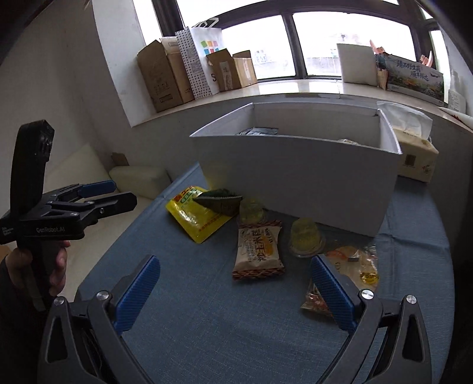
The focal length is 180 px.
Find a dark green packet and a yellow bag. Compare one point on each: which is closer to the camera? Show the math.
Dark green packet: pixel (220, 201), depth ≈ 25.5 cm
Yellow bag: pixel (195, 214), depth ≈ 28.8 cm
Comparison: 25.5 < 28.8
Answer: dark green packet
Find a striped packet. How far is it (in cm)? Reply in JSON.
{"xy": [258, 250], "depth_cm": 19.9}
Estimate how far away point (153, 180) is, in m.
0.820
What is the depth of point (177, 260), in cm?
24.1
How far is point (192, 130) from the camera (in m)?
0.607
